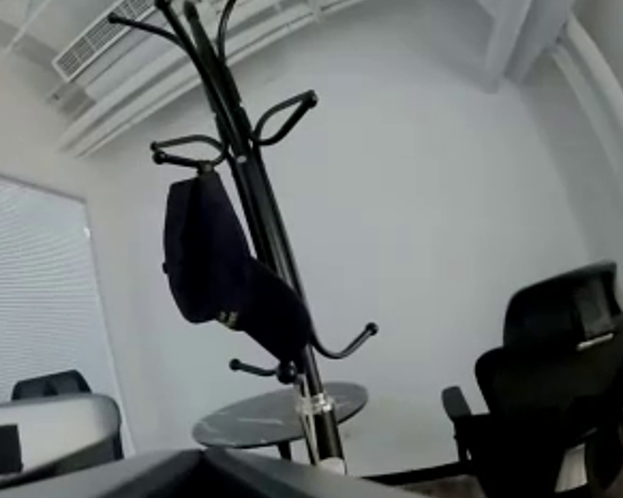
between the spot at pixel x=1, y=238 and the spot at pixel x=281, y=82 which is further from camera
The spot at pixel x=281, y=82 is the farther one.
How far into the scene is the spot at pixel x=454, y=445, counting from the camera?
Maybe 1.58 m.
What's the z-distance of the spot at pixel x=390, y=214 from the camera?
1.80 m.
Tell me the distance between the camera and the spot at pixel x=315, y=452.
Estimated at 0.40 m.
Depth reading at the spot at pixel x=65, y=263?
That's 1.65 m.
